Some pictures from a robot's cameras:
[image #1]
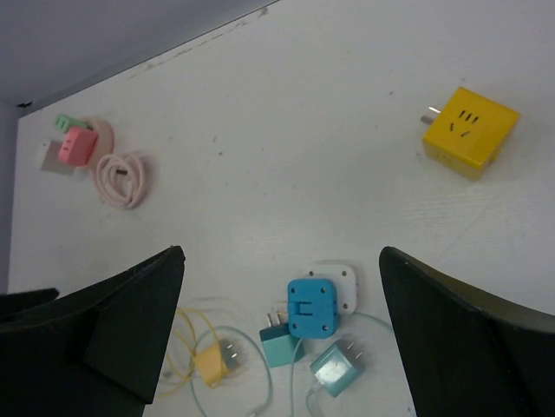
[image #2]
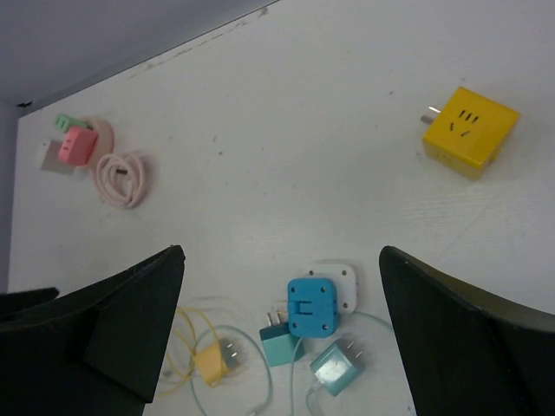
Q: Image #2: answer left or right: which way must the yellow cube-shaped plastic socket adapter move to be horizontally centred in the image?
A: left
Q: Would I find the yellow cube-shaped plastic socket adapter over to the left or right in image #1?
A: right
